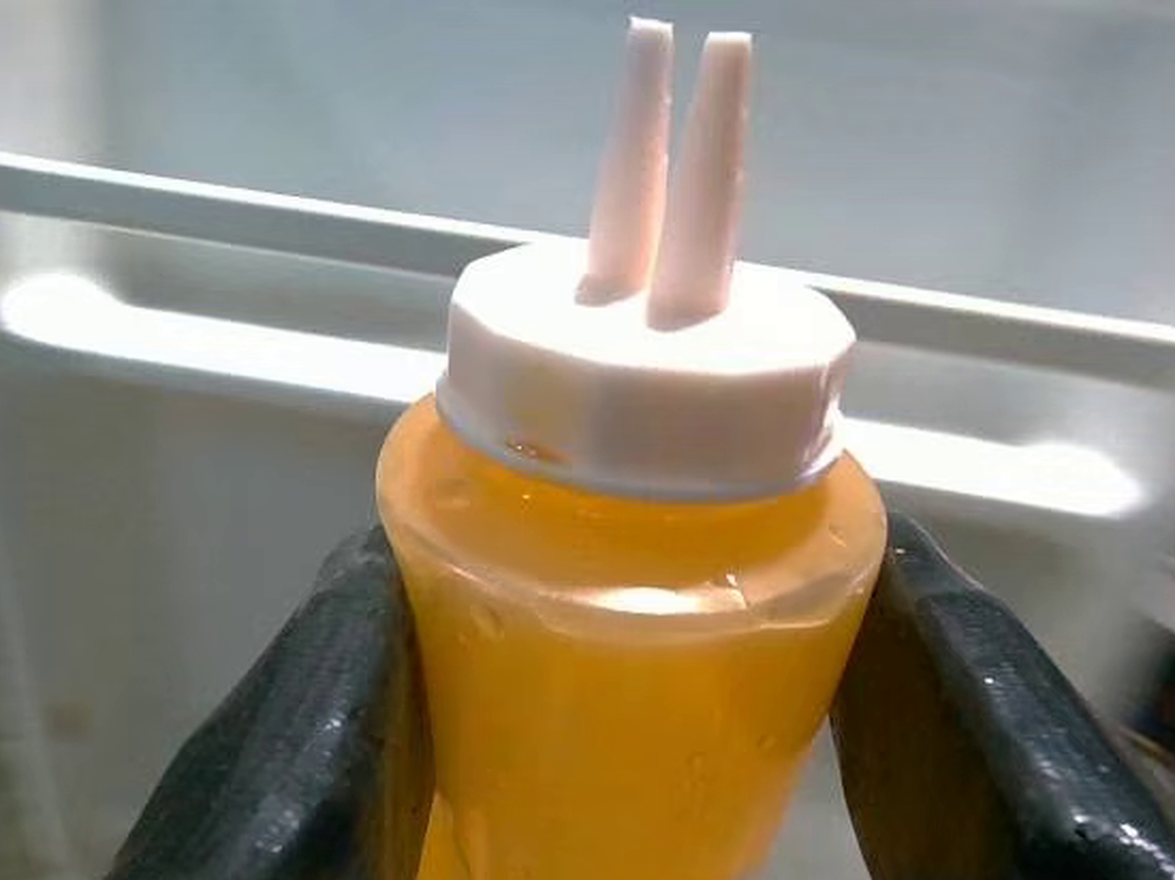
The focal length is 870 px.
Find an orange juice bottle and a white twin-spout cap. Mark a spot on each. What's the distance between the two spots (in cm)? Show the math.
Orange juice bottle: pixel (637, 528), depth ≈ 6.6 cm
White twin-spout cap: pixel (627, 362), depth ≈ 6.0 cm
Gap in the image plane ≈ 1.2 cm
Depth gap = 6.6 - 6.0 = 0.6 cm
Straight-line distance = √(gap in the image plane² + depth gap²) = √(1.2² + 0.6²) = 1.3 cm
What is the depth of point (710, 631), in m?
0.06
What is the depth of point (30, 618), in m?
0.29
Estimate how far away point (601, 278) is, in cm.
6.9
